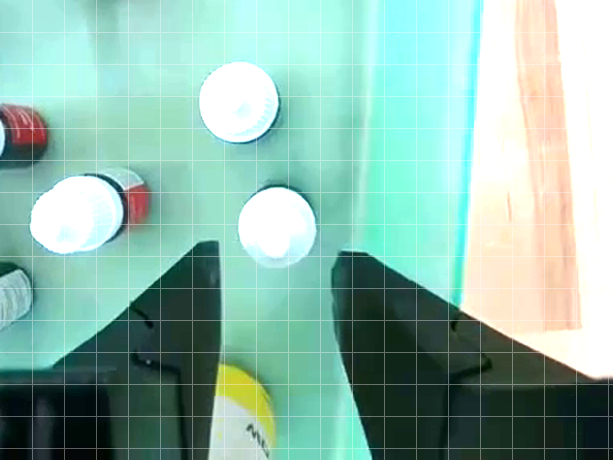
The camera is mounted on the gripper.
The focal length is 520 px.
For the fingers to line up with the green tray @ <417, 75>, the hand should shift forty-one millimetres right.
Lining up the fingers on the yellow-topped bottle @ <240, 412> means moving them nine millimetres left and forty-six millimetres down.
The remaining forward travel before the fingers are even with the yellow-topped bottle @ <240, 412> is six millimetres.
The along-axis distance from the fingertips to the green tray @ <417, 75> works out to fifty millimetres.
